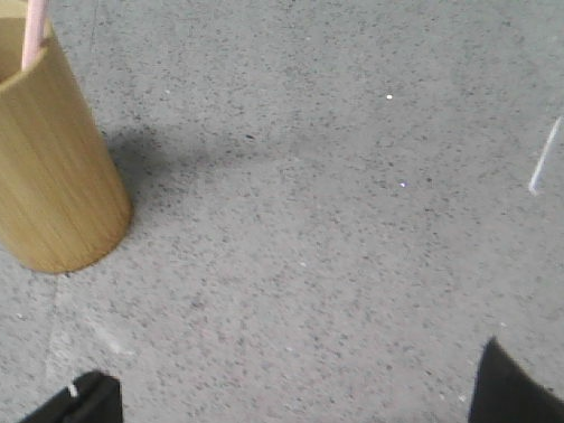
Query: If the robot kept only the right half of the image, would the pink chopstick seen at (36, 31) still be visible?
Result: no
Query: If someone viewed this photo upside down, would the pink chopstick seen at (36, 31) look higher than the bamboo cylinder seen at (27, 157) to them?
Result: no
